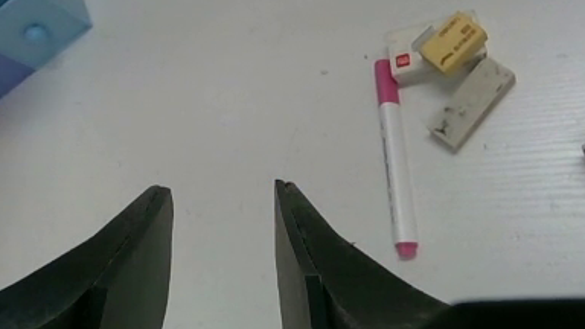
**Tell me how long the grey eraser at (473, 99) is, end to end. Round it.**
6 cm

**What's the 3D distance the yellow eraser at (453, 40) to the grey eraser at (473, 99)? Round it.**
4 cm

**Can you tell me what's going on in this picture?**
A dark two-fingered gripper is over a pale surface with a pink-and-white marker, a few small eraser-like blocks and a blue object in the corner.

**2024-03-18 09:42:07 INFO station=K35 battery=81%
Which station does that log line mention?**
The log line mentions station K35.

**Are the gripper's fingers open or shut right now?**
The gripper is open.

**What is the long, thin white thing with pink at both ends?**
A marker pen

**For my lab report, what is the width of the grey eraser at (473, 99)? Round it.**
2 cm

